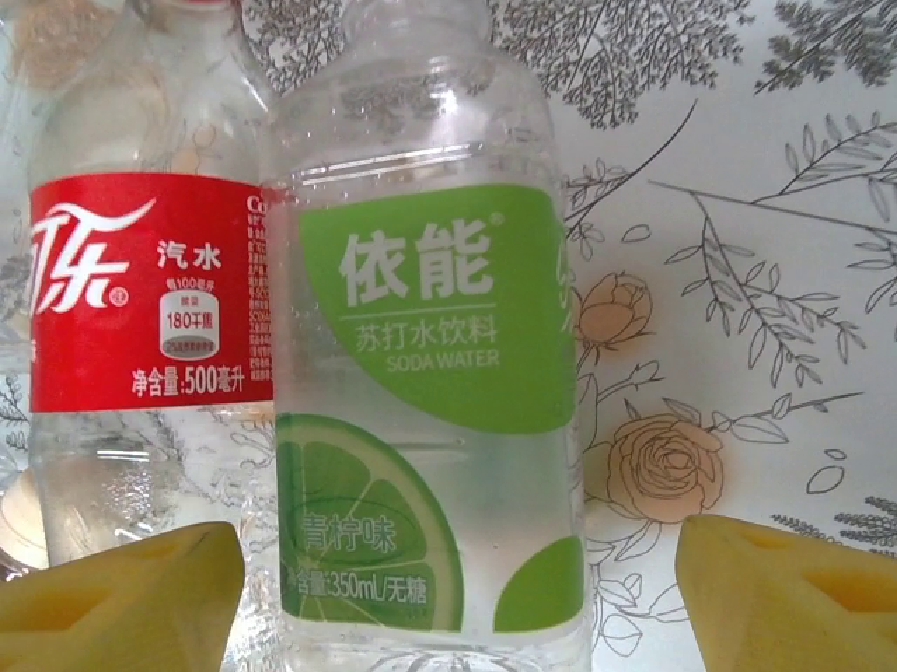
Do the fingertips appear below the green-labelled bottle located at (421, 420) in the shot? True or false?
True
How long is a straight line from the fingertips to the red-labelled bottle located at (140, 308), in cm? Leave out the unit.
7.2
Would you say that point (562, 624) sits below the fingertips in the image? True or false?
True
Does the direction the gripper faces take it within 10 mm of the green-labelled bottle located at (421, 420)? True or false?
False
